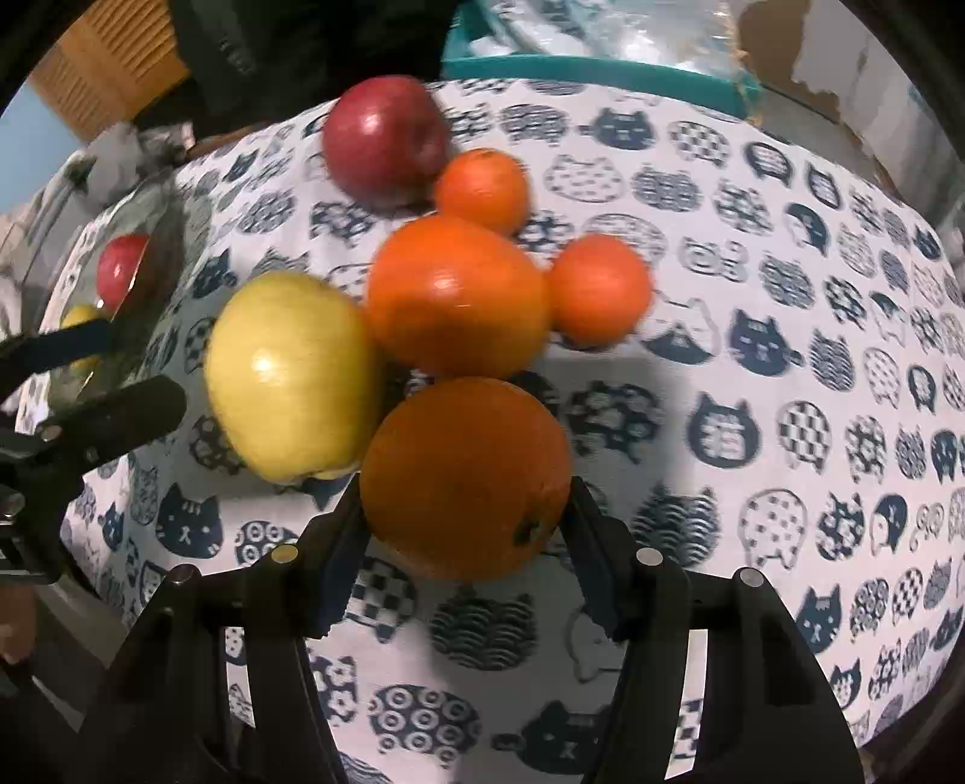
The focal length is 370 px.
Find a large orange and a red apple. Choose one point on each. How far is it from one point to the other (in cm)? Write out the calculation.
Large orange: pixel (457, 300), depth: about 10.6 cm
Red apple: pixel (386, 131), depth: about 13.2 cm
Difference in the image plane: about 9.3 cm
Depth difference = 13.2 - 10.6 = 2.6 cm
Straight-line distance = sqrt(difference in the image plane^2 + depth difference^2) = sqrt(9.3^2 + 2.6^2) = 9.7 cm
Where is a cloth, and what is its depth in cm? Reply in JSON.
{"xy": [775, 420], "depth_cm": 12.7}
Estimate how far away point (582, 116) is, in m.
0.175
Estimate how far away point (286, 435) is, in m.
0.105
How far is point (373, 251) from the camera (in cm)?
17.9
